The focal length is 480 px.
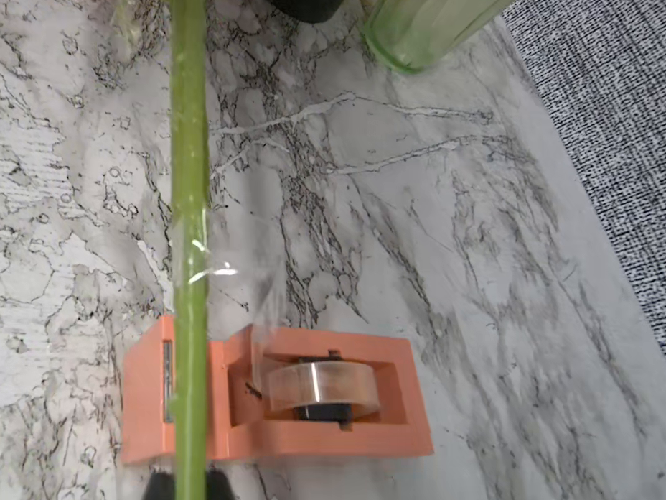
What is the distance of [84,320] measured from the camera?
202 millimetres

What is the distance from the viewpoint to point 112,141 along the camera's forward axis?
249 millimetres

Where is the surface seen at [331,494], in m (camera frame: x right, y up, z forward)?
(-0.004, -0.110, 0.246)

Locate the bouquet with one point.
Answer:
(189, 149)

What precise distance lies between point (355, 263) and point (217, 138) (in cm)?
11.5

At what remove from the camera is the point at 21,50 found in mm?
236

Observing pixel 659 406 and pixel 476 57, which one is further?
pixel 476 57

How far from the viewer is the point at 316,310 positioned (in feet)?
0.95

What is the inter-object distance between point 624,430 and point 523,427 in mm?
98

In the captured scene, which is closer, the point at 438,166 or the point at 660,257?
the point at 438,166

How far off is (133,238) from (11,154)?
0.245ft

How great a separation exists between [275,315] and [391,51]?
0.849 ft

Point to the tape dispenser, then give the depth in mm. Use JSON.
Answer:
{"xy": [337, 445], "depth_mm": 190}

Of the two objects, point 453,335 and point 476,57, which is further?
point 476,57

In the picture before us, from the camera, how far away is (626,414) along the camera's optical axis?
1.359 ft

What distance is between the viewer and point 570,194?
0.52m

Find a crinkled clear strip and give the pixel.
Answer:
(251, 298)

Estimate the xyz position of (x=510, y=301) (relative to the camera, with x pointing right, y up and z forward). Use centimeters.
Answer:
(11.7, -3.3, 39.6)

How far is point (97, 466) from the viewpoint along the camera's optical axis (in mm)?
184

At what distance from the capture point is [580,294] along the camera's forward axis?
451 mm
